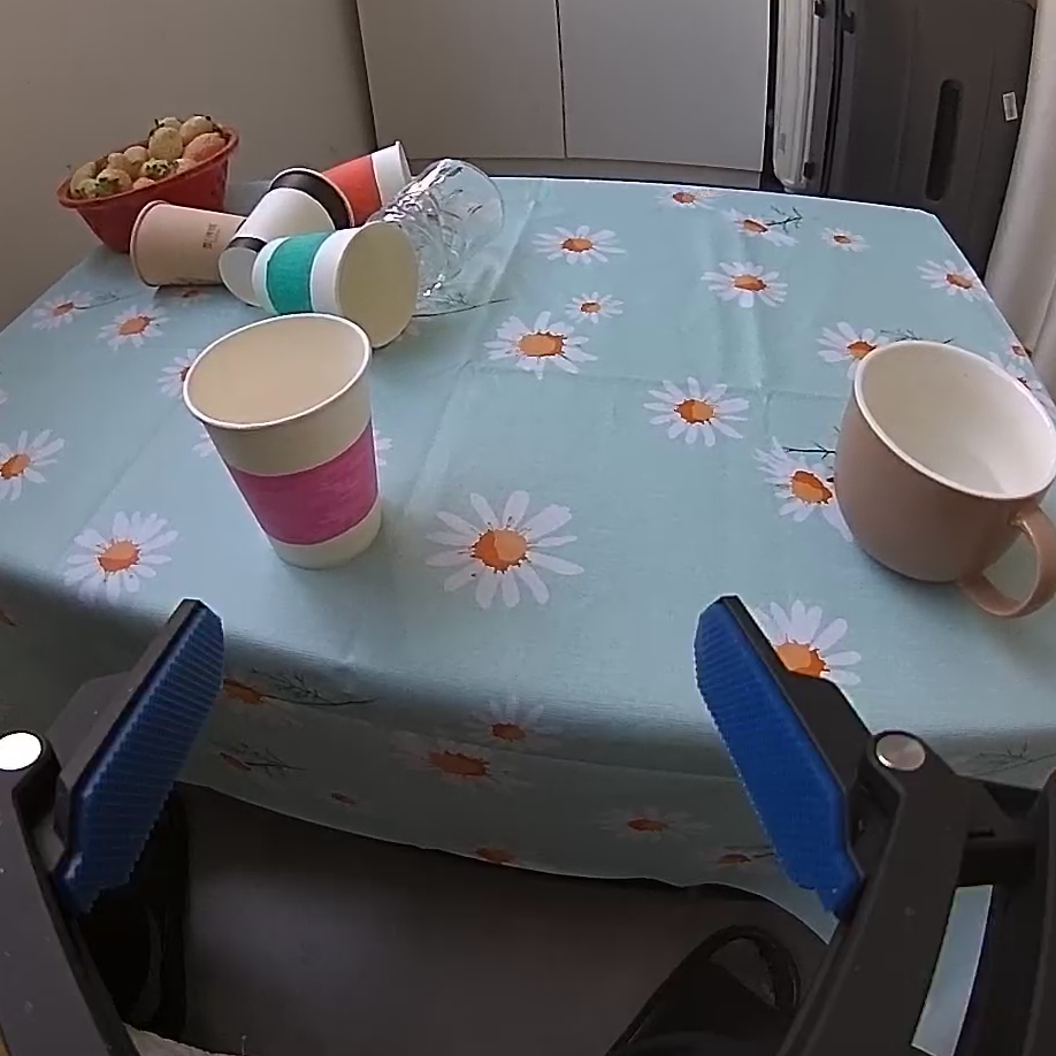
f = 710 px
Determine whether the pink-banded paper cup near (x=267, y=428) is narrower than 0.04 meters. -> No
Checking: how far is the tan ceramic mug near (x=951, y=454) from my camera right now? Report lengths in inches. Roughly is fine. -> ~11 inches
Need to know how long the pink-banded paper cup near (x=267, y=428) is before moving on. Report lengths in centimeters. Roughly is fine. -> ~11 centimeters
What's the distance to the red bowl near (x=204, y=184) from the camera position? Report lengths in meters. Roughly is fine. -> ~0.59 meters
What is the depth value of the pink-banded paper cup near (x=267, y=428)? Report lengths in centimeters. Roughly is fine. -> ~24 centimeters
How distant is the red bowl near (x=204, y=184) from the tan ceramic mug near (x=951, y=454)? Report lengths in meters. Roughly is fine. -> ~0.61 meters
